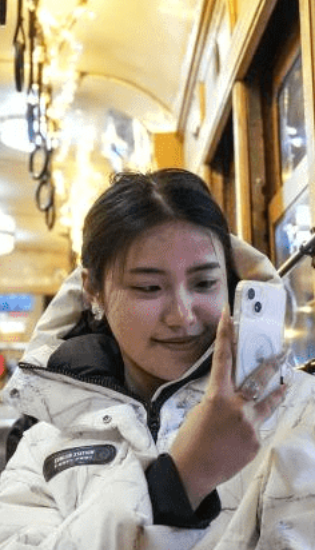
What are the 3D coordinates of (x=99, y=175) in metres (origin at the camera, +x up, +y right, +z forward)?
(0.87, -0.51, 9.08)

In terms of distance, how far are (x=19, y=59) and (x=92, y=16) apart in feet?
7.63

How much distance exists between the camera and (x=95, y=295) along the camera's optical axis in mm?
1704

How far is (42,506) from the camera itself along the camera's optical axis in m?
1.42

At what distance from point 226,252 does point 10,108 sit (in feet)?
19.7

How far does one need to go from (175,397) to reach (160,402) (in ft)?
0.08

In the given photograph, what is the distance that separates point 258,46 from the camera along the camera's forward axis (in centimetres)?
300

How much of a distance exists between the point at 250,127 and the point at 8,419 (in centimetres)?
1022

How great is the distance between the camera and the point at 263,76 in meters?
3.30

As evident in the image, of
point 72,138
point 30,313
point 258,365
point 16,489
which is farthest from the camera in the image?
point 30,313

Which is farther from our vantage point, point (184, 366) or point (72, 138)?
point (72, 138)

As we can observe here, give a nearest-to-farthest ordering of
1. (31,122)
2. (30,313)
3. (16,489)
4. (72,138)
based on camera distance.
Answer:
1. (16,489)
2. (31,122)
3. (72,138)
4. (30,313)

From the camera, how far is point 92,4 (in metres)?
5.45

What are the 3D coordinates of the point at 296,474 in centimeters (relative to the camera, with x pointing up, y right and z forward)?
(-24, 17, 129)

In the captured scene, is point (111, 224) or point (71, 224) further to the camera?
point (71, 224)

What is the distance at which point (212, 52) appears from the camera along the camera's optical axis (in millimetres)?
4150

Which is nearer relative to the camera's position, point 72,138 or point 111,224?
point 111,224

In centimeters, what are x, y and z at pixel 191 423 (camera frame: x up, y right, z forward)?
(-16, 4, 119)

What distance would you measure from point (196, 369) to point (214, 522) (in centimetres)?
20

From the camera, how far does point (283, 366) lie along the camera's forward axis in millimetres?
1335

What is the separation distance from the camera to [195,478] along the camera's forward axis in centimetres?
120

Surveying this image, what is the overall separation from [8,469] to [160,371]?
0.27m

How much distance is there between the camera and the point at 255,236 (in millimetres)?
3368
